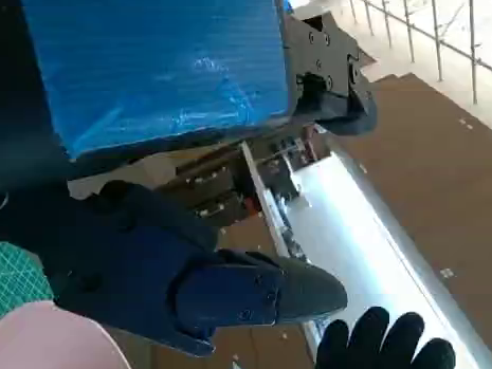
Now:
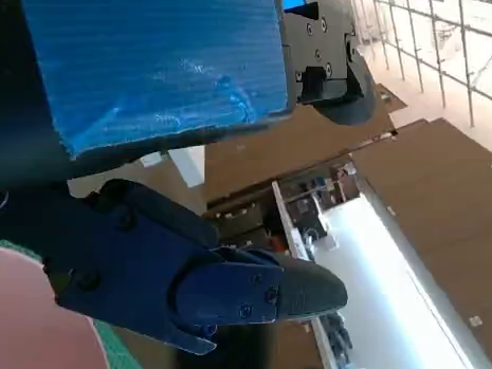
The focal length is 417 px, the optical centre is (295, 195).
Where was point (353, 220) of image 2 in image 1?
[326, 180]
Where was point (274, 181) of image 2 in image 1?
[243, 143]
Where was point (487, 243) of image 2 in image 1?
[457, 197]
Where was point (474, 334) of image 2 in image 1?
[446, 286]
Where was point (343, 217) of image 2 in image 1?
[315, 177]
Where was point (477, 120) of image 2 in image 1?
[446, 74]
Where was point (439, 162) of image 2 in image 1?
[409, 118]
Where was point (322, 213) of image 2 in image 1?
[294, 173]
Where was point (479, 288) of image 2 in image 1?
[450, 240]
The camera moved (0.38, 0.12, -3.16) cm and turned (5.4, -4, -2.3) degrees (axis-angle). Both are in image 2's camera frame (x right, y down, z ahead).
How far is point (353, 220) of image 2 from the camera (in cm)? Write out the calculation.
Same point in image 1: (326, 180)
Lens distortion: small
Without the rotation = (326, 180) rotated by (-5.4, 4, 2.3) degrees = (355, 221)
Disparity in x = 355 − 353 = 2 px, too small to triangulate
Estimated depth ≈ 328.9 cm
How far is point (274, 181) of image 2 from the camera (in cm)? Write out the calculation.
Same point in image 1: (243, 143)
Lens distortion: small
Without the rotation = (243, 143) rotated by (-5.4, 4, 2.3) degrees = (274, 181)
Disparity in x = 274 − 274 = 0 px, too small to triangulate
Estimated depth ≈ 368.2 cm
